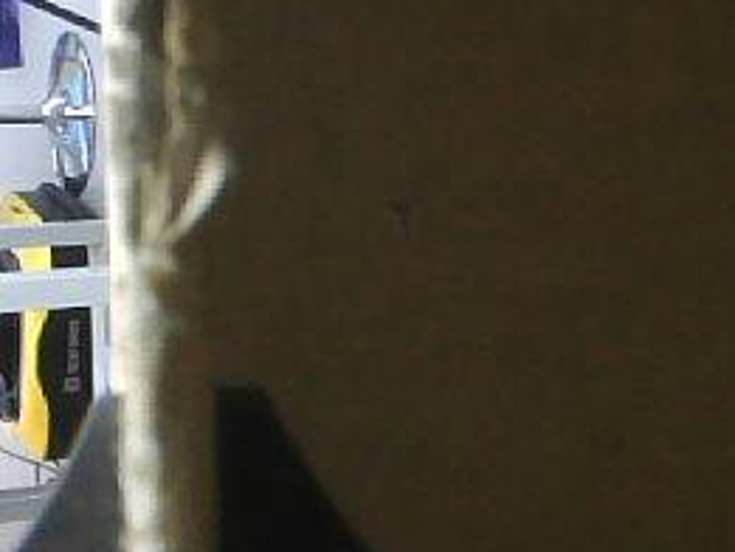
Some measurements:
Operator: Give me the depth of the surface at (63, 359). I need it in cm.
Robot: 290.9 cm
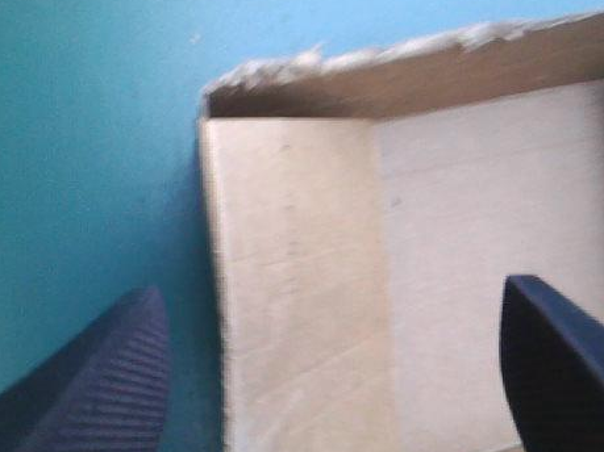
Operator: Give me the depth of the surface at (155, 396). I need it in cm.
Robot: 11.5 cm
